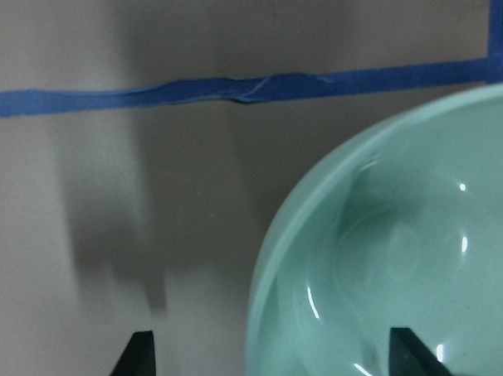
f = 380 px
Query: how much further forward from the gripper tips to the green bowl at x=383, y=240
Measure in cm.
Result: Roughly 1.7 cm
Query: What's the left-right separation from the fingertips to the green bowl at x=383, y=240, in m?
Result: Right 0.052 m
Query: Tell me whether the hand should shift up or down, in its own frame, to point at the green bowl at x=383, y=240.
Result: Up
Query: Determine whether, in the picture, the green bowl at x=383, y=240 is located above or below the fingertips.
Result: Above
